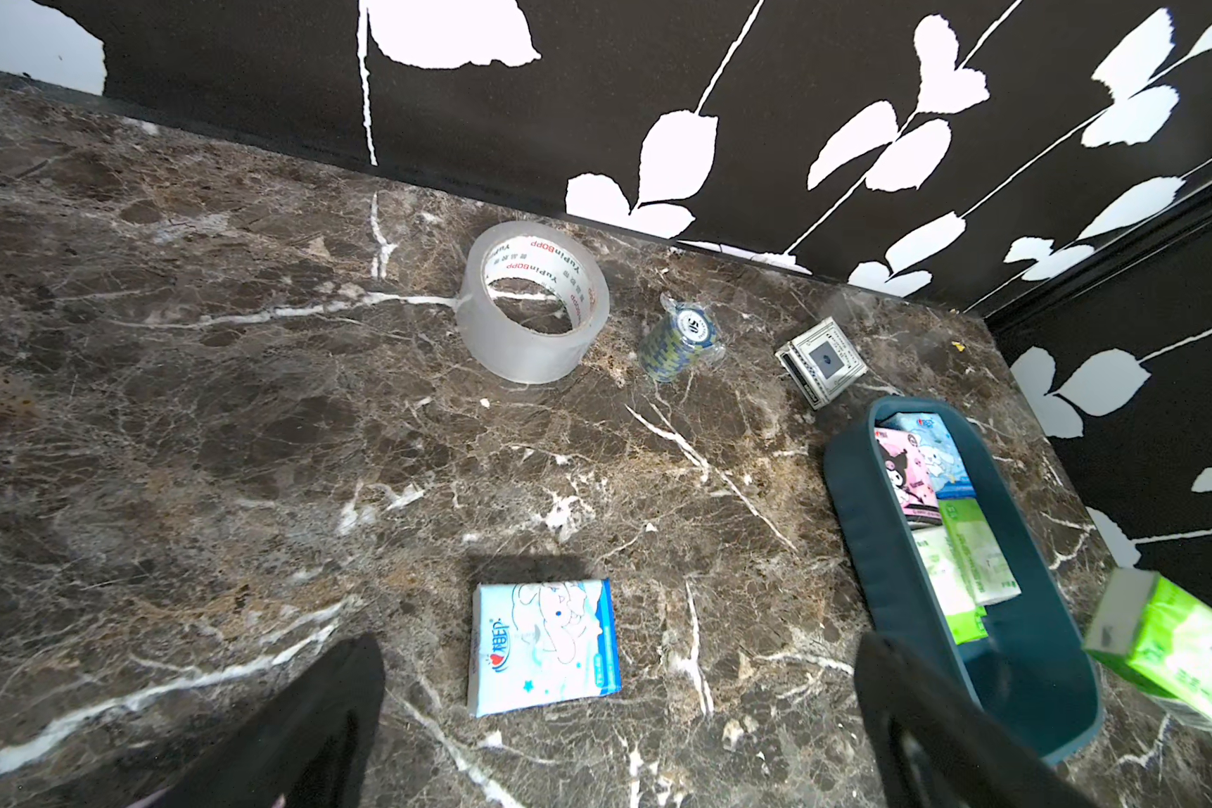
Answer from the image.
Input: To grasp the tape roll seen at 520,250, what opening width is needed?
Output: ~9.0cm.
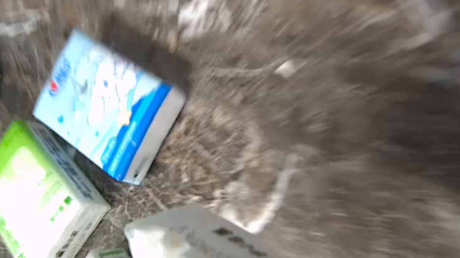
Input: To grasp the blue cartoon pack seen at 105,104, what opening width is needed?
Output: ~5.3cm.
